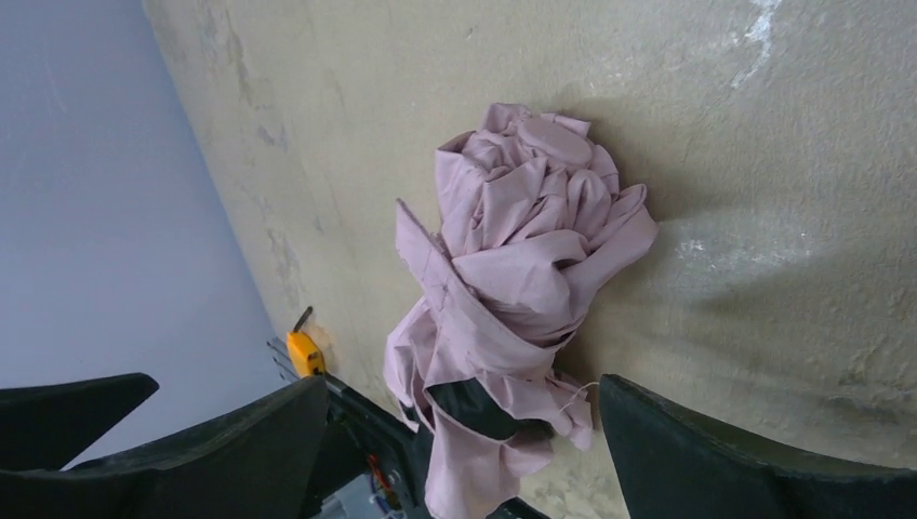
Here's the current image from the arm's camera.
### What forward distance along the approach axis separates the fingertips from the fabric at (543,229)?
1.4 cm

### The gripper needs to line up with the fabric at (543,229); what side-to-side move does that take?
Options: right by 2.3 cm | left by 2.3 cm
right by 2.3 cm

